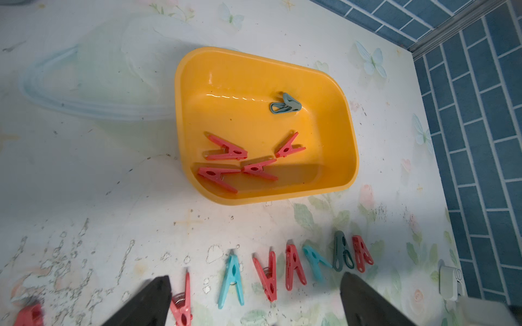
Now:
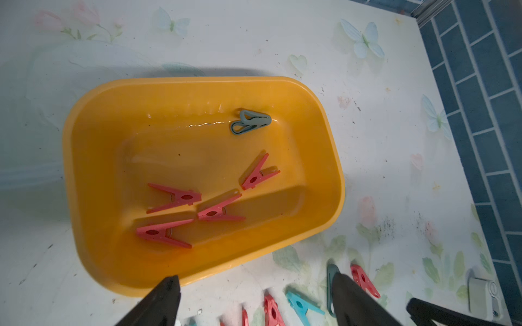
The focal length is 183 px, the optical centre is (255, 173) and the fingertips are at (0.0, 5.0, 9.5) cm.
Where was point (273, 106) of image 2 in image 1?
[305, 96]
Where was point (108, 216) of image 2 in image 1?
[187, 152]
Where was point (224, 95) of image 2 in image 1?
[274, 77]
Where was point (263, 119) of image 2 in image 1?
[297, 105]
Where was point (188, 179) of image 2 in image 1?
[236, 139]
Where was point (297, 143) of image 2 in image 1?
[319, 129]
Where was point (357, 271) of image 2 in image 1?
[358, 239]
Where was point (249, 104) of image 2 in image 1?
[288, 90]
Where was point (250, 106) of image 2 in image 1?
[288, 92]
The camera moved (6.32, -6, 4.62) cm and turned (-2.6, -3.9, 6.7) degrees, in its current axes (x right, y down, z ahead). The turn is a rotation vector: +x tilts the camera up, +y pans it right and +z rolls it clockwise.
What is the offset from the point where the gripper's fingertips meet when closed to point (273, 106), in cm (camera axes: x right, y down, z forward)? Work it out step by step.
Same point in image 1: (305, 96)
Lens distortion: small
With the camera's turn undone = (305, 96) rotated by (2.6, 3.9, -6.7) degrees = (310, 78)
Parallax in x = 310 - 273 = 37 px
Pixels from centre = 310 - 255 = 55 px
Depth = (focal length * move right - pixels from centre * move ahead) / parallax = (183 * 6.32 - 55 * 4.62) / 37 = (1156.56 - 254.1) / 37 = 902.46 / 37 = 24.4 cm
Right of the camera ≈ 2.4 cm
Down from the camera ≈ -8.3 cm
From the fingertips = (right, down, depth) - fingertips = (2.4, -8.3, 24.4) - (0.0, 5.0, 9.5) = (2.4, -13.3, 14.9) cm
Between the fingers? no
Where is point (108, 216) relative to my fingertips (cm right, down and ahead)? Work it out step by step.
Same point in image 1: (187, 152)
Lens distortion: small
With the camera's turn undone = (187, 152) rotated by (2.6, 3.9, -6.7) degrees = (198, 151)
Parallax in x = 198 - 108 = 90 px
Pixels from centre = 198 - 255 = -57 px
Depth = (focal length * move right - pixels from centre * move ahead) / parallax = (183 * 6.32 - (-57) * 4.62) / 90 = (1156.56 - (-263.34)) / 90 = 1419.9 / 90 = 15.8 cm
Right of the camera ≈ -12.7 cm
Down from the camera ≈ 3.5 cm
From the fingertips = (right, down, depth) - fingertips = (-12.7, 3.5, 15.8) - (0.0, 5.0, 9.5) = (-12.7, -1.5, 6.3) cm
Between the fingers? no
